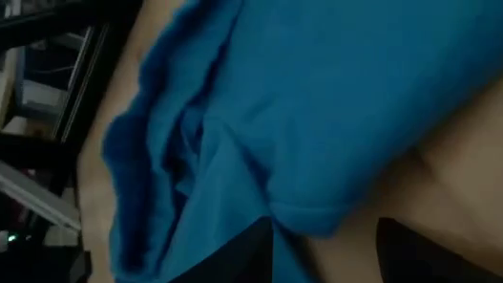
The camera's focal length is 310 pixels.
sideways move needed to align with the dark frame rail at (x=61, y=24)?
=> 9.5 inches to the left
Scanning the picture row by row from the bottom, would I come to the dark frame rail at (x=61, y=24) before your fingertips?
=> no
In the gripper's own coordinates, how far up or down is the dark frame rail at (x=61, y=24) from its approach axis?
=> 3.4 inches up
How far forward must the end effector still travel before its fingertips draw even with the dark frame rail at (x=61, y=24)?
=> 9.3 inches
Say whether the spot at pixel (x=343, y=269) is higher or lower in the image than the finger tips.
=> lower
